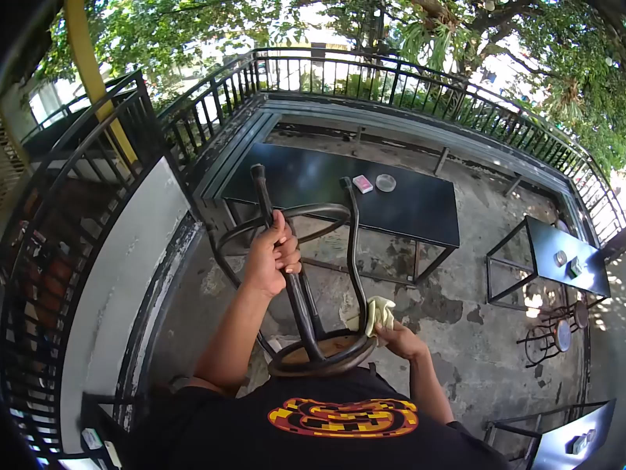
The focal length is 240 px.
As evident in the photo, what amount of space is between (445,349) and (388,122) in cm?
208.4

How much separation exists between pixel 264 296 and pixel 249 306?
0.100 ft

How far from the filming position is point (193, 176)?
5.233ft

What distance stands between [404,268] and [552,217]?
2215 mm

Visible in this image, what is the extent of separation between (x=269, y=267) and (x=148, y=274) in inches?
53.65

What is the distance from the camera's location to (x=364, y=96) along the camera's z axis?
210.0 centimetres

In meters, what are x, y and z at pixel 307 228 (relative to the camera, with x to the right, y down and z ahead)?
(-0.042, -0.048, 1.763)

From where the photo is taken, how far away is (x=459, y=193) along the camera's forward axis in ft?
6.691

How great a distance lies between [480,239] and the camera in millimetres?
1771

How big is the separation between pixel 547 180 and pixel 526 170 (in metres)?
0.353

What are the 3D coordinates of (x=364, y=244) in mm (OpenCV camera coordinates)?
(387, 68, 1788)

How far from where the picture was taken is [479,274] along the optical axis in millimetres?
1608

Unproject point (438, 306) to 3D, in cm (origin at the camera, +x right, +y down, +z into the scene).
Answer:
(87.6, 50.7, 148.4)

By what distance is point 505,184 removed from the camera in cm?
216.6

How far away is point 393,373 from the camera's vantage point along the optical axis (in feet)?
4.185

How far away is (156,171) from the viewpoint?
113.1 cm

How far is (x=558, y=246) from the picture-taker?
1.058 m

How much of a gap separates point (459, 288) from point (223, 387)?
5.685ft
